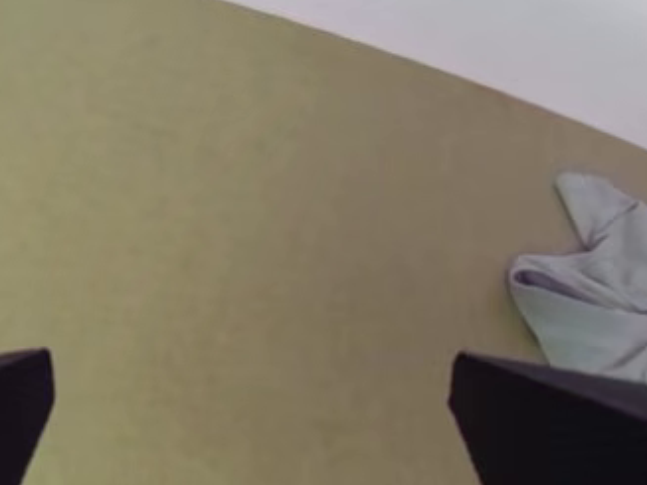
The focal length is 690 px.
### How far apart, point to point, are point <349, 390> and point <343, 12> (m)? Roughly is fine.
They're about 0.30 m apart.

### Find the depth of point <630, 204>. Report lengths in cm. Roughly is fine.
Maybe 59 cm.

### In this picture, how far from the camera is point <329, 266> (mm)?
Somewhere near 405 mm.

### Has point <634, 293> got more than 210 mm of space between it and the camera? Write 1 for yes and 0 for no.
1

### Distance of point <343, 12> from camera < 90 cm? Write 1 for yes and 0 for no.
1

